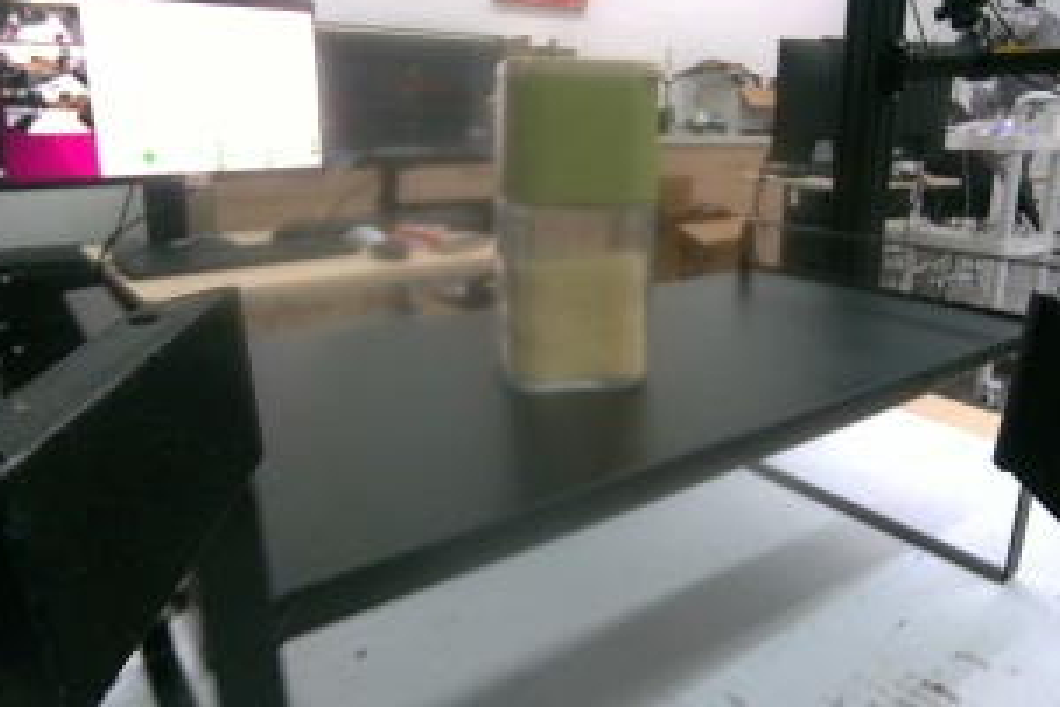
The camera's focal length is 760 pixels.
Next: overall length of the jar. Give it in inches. 5
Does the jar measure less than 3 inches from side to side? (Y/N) Y
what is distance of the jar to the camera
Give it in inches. 11
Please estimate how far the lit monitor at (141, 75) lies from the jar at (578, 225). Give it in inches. 56
